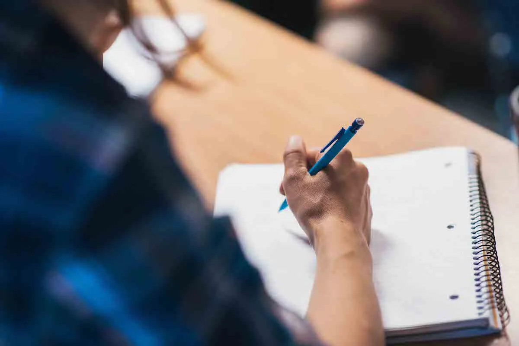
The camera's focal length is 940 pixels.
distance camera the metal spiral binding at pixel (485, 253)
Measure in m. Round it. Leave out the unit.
0.80
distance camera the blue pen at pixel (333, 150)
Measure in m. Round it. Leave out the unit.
0.84
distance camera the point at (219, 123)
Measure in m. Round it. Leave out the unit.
1.03
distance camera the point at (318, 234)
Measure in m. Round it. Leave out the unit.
0.82
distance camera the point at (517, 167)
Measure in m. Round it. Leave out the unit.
0.91
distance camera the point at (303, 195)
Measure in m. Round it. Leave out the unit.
0.84
